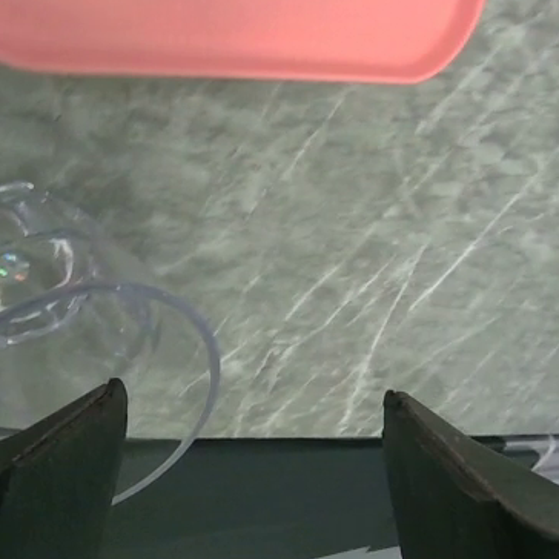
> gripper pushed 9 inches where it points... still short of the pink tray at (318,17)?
no
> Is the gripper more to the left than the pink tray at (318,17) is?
yes
